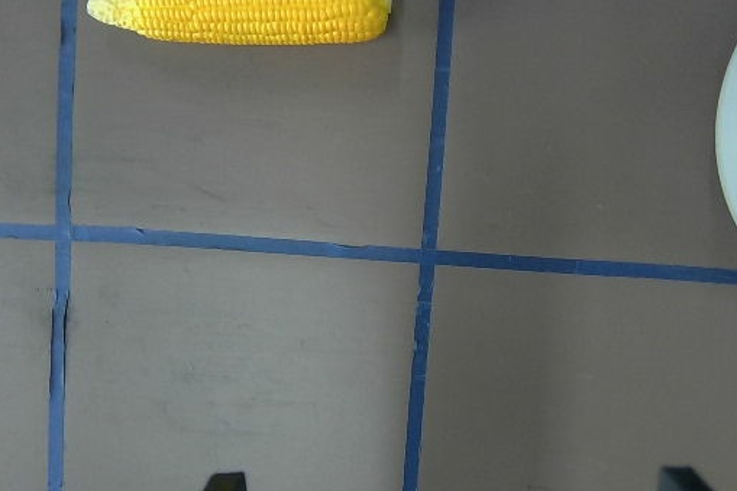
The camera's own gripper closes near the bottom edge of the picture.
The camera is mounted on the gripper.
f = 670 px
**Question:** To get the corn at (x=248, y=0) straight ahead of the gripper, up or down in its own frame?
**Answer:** Shift up.

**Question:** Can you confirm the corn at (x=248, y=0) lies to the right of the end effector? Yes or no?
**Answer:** no

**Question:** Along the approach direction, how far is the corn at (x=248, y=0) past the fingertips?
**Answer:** Close to 242 millimeters.

